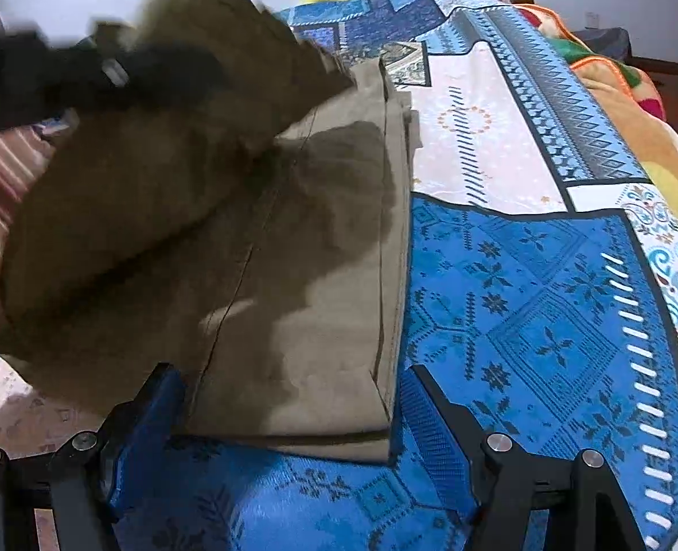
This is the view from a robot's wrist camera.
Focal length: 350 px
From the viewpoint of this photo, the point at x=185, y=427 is 107 mm away.
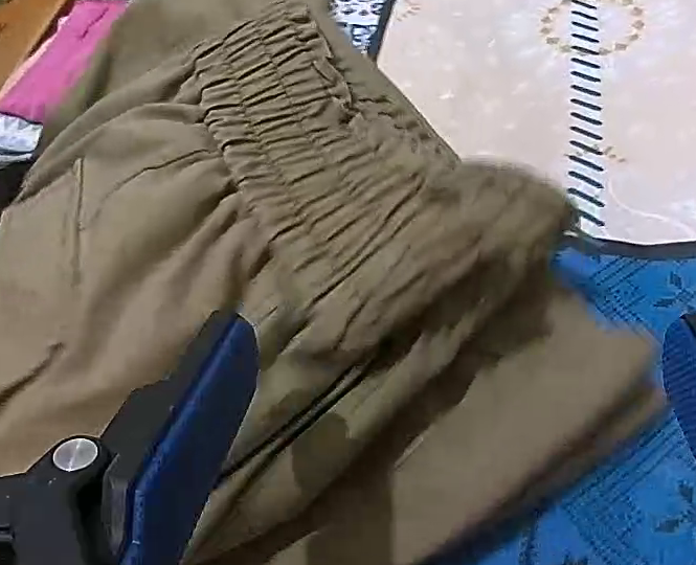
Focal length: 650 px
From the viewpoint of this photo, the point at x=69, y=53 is 577 mm away.
